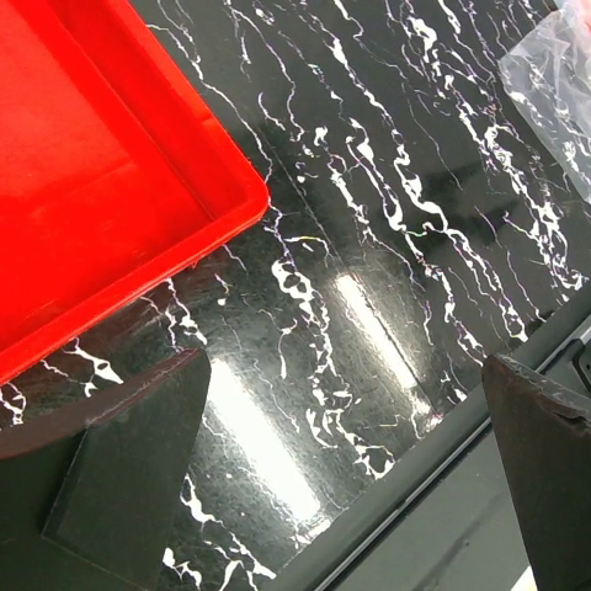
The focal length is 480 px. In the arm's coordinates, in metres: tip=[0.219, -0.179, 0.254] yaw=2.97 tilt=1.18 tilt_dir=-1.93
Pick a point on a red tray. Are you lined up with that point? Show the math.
Red tray: pixel (101, 179)
Spot straight below the gripper: (214, 403)
Error right in the image ≈ -0.099 m
Error up in the image ≈ 0.162 m
Image right, in the arm's axes = (cos(yaw), sin(yaw)) = (cos(2.97), sin(2.97)) = (-0.985, 0.171)
Image up, in the arm's axes = (-sin(yaw), cos(yaw)) = (-0.171, -0.985)
Move = error right × image right + error up × image up = -0.099 × (-0.985, 0.171) + 0.162 × (-0.171, -0.985) = (0.070, -0.176) m
Target = tip + move = (0.219, -0.179) + (0.070, -0.176) = (0.289, -0.355) m
Length of the move = √(0.070² + (-0.176)²) = 0.189 m
Lined up (within 0.02 m)? 0.189 ≥ 0.02, so no
